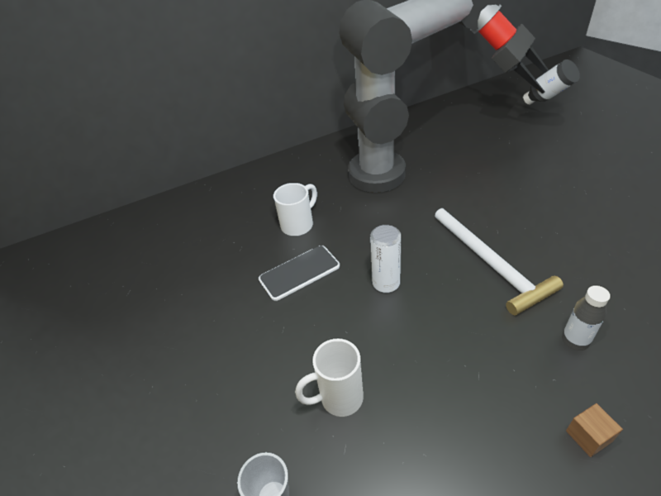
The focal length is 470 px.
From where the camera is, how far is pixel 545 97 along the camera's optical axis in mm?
1162

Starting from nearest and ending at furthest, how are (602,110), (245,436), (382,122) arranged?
(245,436) < (382,122) < (602,110)

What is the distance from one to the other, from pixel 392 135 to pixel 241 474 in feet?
2.372

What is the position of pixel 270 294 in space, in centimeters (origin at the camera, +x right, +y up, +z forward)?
(-11.7, -9.1, 91.2)

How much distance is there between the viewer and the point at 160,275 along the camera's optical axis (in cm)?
98.6

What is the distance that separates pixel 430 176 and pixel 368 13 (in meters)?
0.410

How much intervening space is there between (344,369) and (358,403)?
0.058 metres

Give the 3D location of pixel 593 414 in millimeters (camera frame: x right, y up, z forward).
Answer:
(369, -234, 657)

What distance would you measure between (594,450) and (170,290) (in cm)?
77.9

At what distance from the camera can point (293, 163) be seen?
1.230m

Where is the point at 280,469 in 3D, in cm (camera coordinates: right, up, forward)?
(-6.8, -29.9, 63.5)

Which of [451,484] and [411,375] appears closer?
[451,484]

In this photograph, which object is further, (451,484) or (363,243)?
(363,243)

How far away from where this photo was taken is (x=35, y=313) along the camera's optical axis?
94.3 centimetres

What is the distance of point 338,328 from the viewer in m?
0.851

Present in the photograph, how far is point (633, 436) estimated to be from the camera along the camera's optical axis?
67.4 cm

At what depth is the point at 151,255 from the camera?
1031 mm

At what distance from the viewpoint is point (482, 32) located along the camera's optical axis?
1125mm

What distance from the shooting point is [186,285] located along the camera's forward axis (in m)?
0.960

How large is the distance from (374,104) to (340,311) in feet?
1.395

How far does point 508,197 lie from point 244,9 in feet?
2.344

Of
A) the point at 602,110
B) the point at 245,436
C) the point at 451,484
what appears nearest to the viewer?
the point at 451,484
